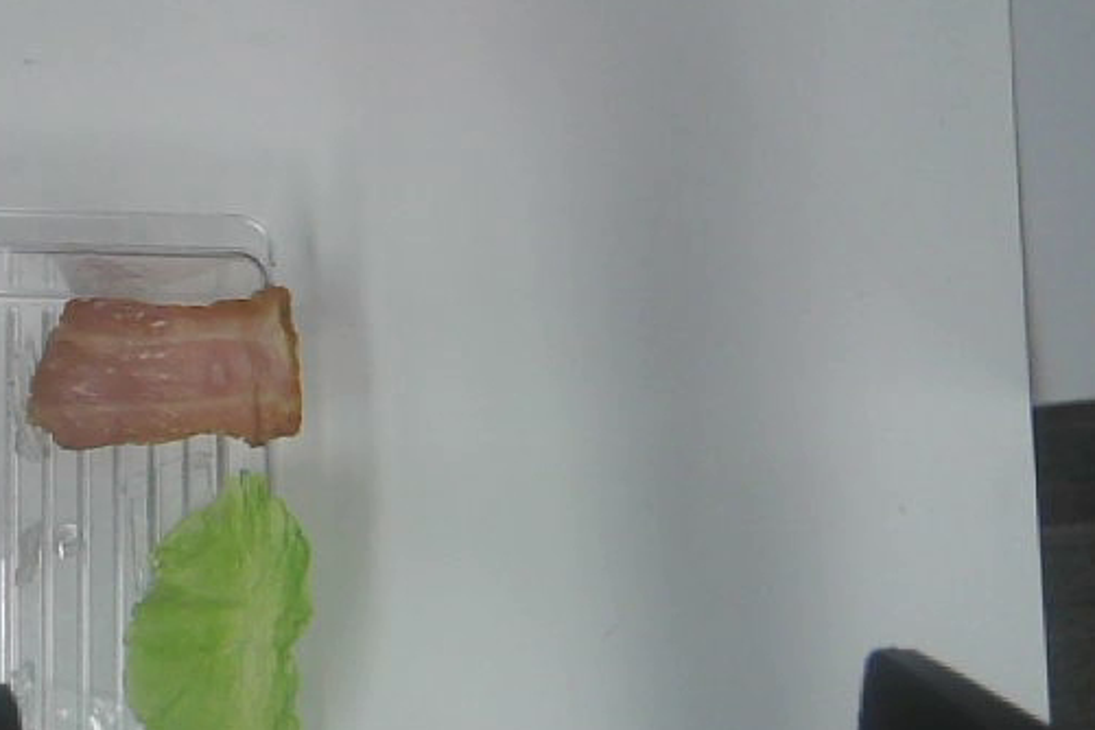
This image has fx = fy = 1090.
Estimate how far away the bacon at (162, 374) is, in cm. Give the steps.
Real size ≈ 4.4 cm
Opposite edges: (158, 305), (167, 441)
Size in pixels = √((167 − 158)² + (441 − 305)²) = 136 px
Depth = focal length × real size / size in pixels = 1090 × 4.4 / 136 = 35.3 cm
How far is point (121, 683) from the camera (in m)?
0.356
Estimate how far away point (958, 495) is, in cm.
40.3
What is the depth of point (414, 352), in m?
0.374
